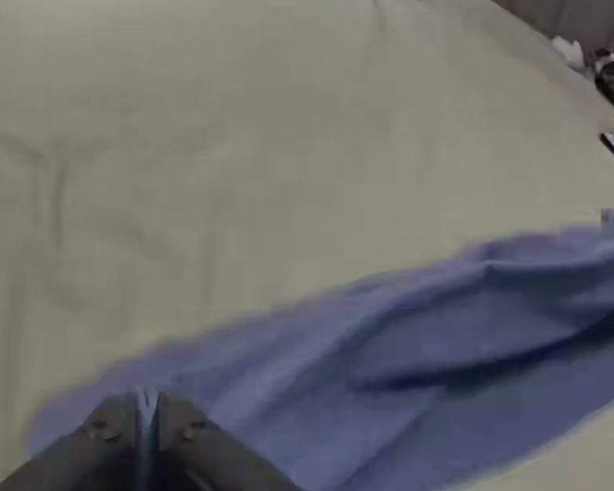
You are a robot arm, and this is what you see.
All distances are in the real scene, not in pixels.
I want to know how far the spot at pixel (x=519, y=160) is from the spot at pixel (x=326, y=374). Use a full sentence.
The vector from the spot at pixel (x=519, y=160) to the spot at pixel (x=326, y=374) has a length of 0.382 m.

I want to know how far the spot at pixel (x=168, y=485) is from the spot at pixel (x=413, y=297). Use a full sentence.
The vector from the spot at pixel (x=168, y=485) to the spot at pixel (x=413, y=297) has a length of 0.181 m.

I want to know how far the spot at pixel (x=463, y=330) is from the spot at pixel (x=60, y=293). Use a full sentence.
The vector from the spot at pixel (x=463, y=330) to the spot at pixel (x=60, y=293) has a length of 0.212 m.

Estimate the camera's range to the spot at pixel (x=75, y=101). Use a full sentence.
The camera sees the spot at pixel (x=75, y=101) at a depth of 0.320 m.

